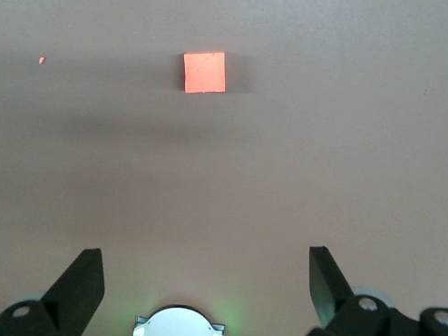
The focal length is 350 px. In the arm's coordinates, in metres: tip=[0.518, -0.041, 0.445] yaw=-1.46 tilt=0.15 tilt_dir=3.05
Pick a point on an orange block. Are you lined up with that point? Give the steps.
Orange block: at (205, 71)
Spot straight below the gripper: (228, 91)
Offset right in the picture ~ -0.034 m
Offset up in the picture ~ 0.041 m
Picture right, in the arm's axes = (cos(yaw), sin(yaw)) = (cos(-1.46), sin(-1.46)) = (0.111, -0.994)
Picture up, in the arm's axes = (-sin(yaw), cos(yaw)) = (0.994, 0.111)
Move = offset right * picture right + offset up * picture up = -0.034 * (0.111, -0.994) + 0.041 * (0.994, 0.111) = (0.037, 0.038) m
Target = tip + move = (0.518, -0.041) + (0.037, 0.038) = (0.555, -0.003) m
Distance to move = sqrt(0.037**2 + 0.038**2) = 0.053 m
Lined up (within 0.02 m)? 0.053 >= 0.02, so no
